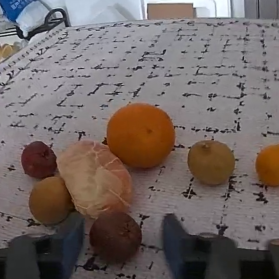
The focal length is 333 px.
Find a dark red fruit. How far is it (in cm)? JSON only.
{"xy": [115, 236], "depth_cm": 15.4}
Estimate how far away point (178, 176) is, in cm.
20.6
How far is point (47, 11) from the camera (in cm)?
182.7
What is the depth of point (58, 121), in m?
0.273
